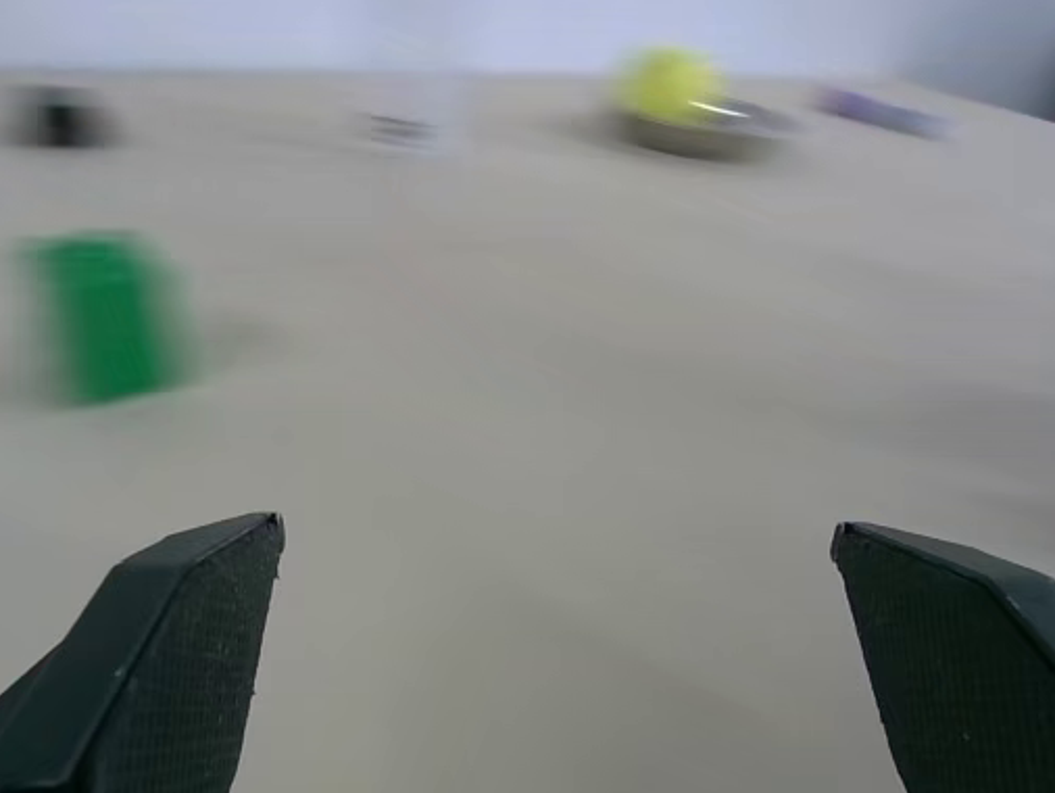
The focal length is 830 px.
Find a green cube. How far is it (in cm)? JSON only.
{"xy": [103, 289], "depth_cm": 23.8}
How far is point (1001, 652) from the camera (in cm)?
7.1
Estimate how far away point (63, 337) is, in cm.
24.1
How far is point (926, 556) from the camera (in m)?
0.085
